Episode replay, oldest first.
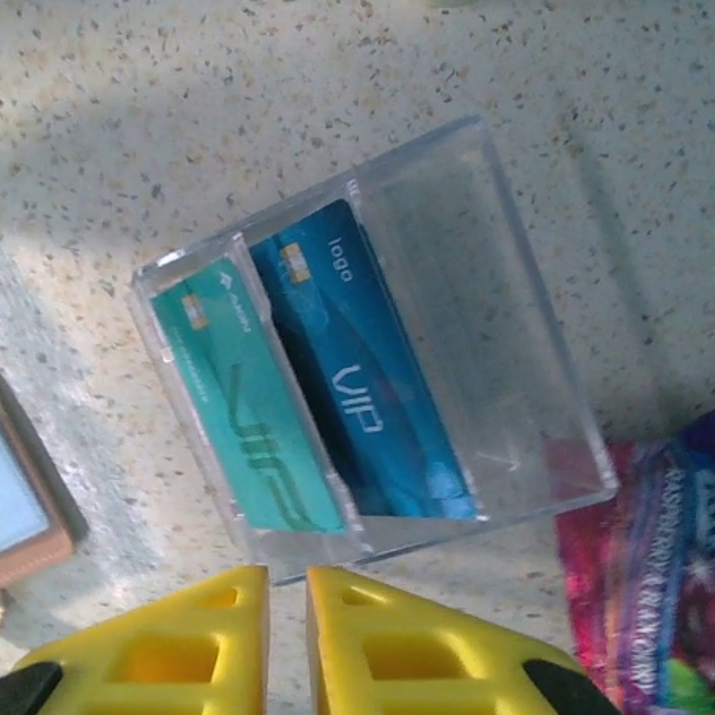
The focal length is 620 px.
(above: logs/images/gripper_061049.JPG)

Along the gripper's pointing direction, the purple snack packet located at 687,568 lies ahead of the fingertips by 0.067m.
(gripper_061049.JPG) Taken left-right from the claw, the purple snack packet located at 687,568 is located 0.118m right.
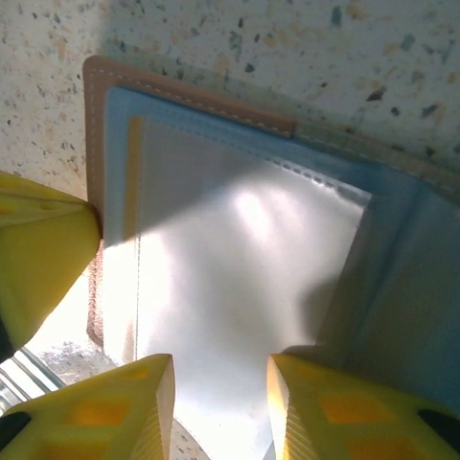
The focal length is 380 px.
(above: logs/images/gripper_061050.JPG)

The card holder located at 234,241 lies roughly 0.034m from the fingertips.
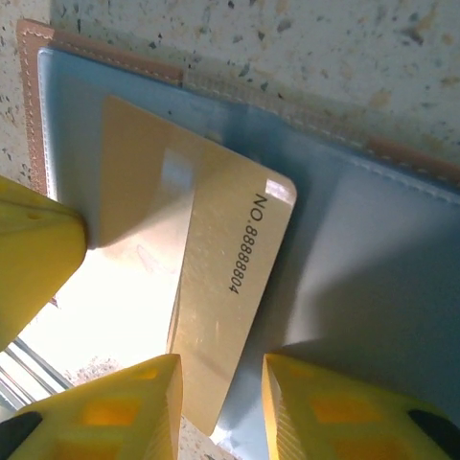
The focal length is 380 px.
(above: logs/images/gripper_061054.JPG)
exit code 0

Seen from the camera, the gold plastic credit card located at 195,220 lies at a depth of 0.085m.
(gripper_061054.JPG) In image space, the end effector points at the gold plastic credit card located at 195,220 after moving up.
